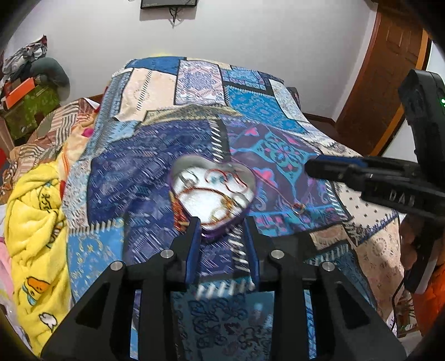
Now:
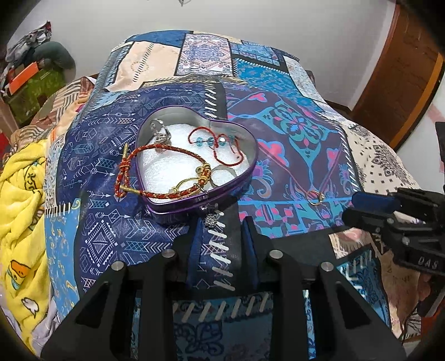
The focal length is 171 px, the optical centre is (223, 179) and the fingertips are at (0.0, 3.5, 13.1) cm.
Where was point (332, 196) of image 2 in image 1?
[312, 206]
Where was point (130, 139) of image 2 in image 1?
[159, 171]
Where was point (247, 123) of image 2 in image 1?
[245, 156]
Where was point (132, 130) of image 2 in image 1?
[159, 163]
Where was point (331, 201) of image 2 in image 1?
[311, 209]
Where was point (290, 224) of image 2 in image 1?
[281, 227]
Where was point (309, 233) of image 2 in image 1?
[295, 234]
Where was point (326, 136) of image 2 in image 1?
[306, 160]
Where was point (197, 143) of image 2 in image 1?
[212, 180]
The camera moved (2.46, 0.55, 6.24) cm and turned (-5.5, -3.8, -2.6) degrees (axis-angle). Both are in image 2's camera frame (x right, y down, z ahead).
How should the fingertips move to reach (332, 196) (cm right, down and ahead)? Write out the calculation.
In image 1: (312, 206)
Lens distortion: too large to triangulate
Depth ≈ 17.3 cm
Right of the camera ≈ 12.9 cm
Down from the camera ≈ 2.1 cm
From the fingertips = (right, down, depth) - fingertips = (12.9, 2.1, 17.3) - (0.0, 3.5, 13.1) = (12.9, -1.4, 4.2) cm
Between the fingers? no
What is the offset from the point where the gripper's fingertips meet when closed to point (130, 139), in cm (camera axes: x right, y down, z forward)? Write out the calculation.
In image 1: (159, 171)
Lens distortion: too large to triangulate
Depth ≈ 14.9 cm
Right of the camera ≈ -9.3 cm
Down from the camera ≈ -4.0 cm
From the fingertips = (right, down, depth) - fingertips = (-9.3, -4.0, 14.9) - (0.0, 3.5, 13.1) = (-9.3, -7.5, 1.8) cm
Between the fingers? no
